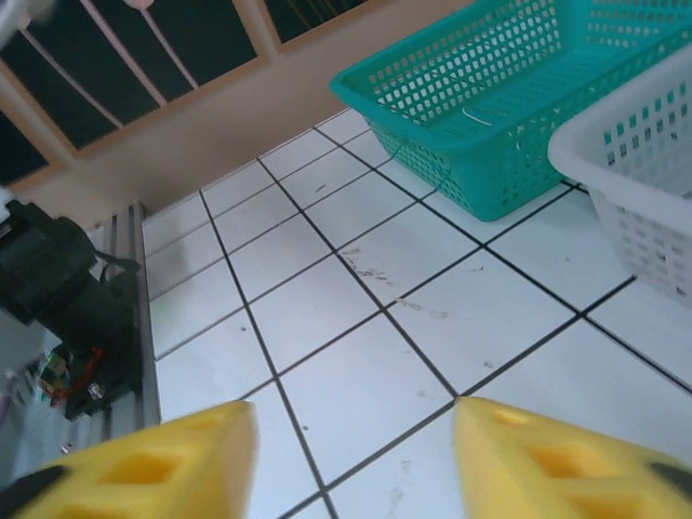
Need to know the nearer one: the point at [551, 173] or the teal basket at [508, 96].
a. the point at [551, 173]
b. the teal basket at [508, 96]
a
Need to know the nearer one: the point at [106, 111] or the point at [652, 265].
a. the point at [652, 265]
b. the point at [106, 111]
a
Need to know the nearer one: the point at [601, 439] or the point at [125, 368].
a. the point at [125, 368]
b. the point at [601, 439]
b
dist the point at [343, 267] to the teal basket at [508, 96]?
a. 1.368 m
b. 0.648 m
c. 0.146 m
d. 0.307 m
d
